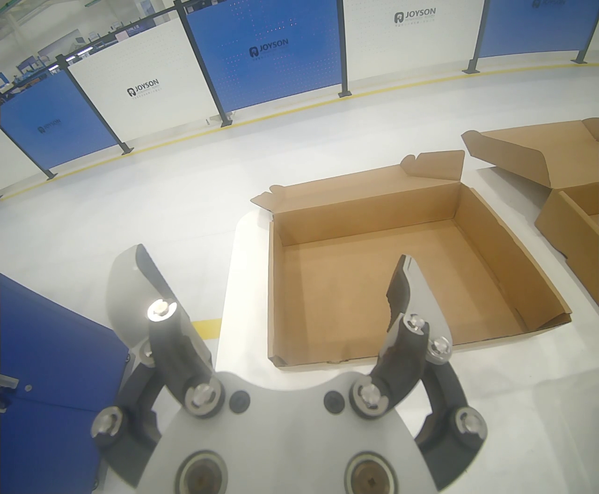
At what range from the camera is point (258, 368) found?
293 mm

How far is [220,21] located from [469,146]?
274.5 centimetres

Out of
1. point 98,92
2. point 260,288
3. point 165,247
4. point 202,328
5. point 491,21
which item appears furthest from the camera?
point 98,92

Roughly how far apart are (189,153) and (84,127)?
1689mm

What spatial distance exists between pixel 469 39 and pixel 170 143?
145.99 inches

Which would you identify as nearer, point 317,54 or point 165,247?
point 165,247

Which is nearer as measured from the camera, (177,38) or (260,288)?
(260,288)

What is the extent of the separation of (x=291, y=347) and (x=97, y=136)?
4.091 meters

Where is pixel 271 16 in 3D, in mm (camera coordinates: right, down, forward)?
(-176, -2221, 2033)

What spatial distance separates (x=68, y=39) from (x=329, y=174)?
144.97 inches

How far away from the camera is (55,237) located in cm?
207.6

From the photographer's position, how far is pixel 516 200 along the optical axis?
0.380 meters

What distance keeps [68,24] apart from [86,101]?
0.985m

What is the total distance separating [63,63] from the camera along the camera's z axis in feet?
7.315

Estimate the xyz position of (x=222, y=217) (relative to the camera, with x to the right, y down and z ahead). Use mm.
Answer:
(-510, -218, 1722)

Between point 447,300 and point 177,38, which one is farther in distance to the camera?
point 177,38

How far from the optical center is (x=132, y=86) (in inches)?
98.10

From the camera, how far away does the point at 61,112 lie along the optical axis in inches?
103.22

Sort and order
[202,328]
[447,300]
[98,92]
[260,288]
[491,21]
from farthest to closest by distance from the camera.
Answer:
[98,92] > [491,21] > [202,328] > [260,288] > [447,300]

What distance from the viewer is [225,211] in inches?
69.50

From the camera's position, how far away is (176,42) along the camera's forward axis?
2191 mm

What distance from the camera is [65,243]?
196.7 cm

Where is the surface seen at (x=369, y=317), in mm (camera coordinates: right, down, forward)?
(112, 99, 310)
